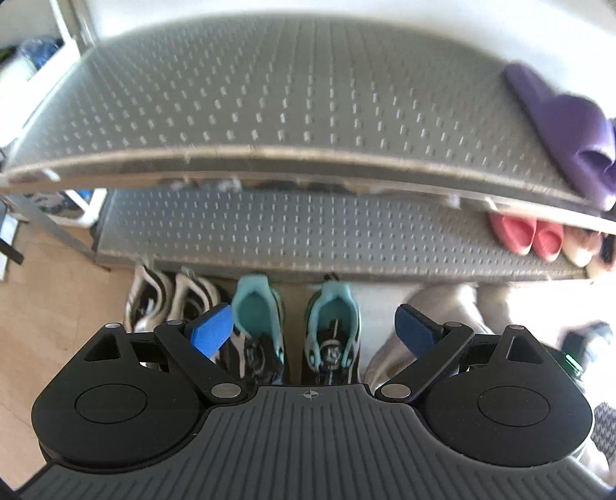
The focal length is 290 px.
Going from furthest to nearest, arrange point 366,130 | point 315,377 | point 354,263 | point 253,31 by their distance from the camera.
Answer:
point 354,263 → point 315,377 → point 253,31 → point 366,130

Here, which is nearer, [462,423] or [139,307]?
[462,423]

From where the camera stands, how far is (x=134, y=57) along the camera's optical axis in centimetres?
26.4

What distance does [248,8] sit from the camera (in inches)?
11.99

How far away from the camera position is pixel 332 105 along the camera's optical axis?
0.747ft

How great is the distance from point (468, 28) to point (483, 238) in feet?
1.242

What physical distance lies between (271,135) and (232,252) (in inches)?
10.71

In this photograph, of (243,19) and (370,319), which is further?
(370,319)

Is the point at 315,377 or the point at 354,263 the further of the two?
the point at 354,263

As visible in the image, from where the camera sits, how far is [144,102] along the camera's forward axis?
221 mm

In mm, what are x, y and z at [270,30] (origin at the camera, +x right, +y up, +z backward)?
(-54, 263, -283)

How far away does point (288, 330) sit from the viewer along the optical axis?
17.31 inches

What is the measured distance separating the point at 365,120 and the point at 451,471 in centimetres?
23.6

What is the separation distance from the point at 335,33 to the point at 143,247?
0.442 m

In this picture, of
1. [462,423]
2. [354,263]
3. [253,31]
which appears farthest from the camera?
[354,263]

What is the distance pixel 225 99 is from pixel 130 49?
0.242 metres

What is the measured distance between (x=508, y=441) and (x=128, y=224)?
563 mm

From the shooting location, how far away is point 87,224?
431 millimetres

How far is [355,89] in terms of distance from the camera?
0.239 m

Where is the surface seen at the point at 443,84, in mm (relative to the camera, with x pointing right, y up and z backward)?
(142, 173, -259)

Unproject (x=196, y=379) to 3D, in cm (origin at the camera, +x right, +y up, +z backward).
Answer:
(-3.0, -3.5, -6.4)

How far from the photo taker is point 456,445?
0.041 metres

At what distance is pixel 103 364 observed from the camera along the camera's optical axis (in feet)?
0.199
